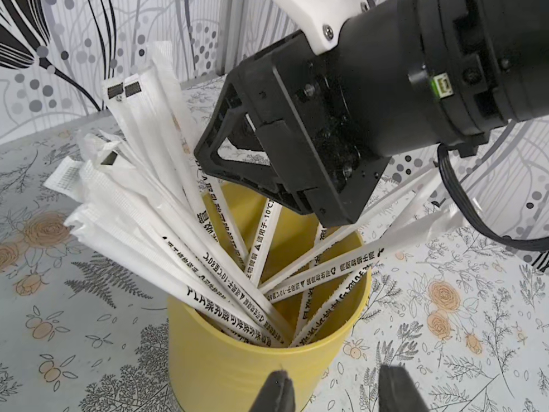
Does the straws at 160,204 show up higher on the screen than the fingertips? Yep.
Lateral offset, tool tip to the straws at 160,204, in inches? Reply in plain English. To line the gripper up with the straws at 160,204, it needs to move 2.8 inches to the left.
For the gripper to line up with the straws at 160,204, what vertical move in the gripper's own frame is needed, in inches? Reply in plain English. To bring the jaws onto the straws at 160,204 vertically in the wrist view, the gripper should travel 0.2 inches up.
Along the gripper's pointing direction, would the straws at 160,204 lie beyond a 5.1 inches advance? Nope
